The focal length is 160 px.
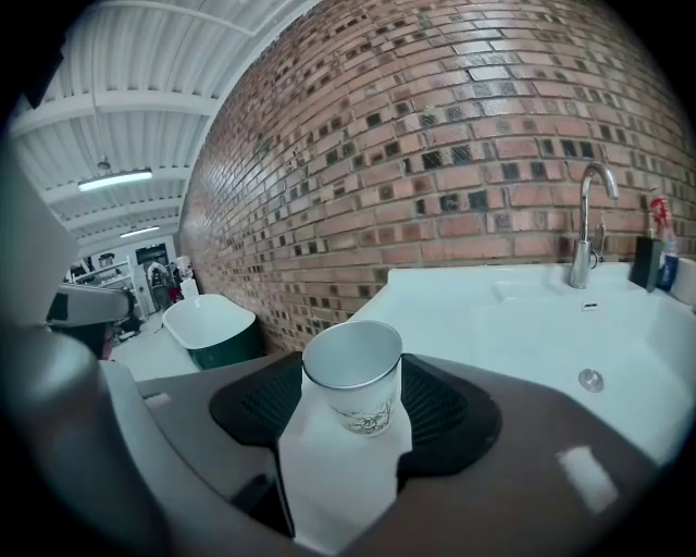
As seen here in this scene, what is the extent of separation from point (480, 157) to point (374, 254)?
0.399 m

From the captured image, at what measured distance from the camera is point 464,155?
302 mm

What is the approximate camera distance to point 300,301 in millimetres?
799

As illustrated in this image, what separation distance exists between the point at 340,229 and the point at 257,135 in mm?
794

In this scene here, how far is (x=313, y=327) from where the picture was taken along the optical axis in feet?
2.633

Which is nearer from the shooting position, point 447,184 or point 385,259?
point 447,184

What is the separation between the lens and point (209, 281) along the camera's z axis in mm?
1983

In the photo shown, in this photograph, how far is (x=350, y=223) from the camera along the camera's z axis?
53.0 centimetres

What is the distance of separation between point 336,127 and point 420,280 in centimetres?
57.3

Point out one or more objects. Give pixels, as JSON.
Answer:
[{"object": "small white cup", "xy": [352, 374]}]

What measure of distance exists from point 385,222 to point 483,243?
10.74 inches

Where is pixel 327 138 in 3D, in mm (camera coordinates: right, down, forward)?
(-78, -486, 479)

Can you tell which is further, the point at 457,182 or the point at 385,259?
the point at 385,259

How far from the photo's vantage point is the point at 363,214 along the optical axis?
0.498 meters

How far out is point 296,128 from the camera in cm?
53.4

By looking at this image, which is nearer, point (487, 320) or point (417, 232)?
point (487, 320)

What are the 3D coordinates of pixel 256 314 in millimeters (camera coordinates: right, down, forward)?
(-751, 314, 1190)

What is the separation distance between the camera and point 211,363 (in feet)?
2.841
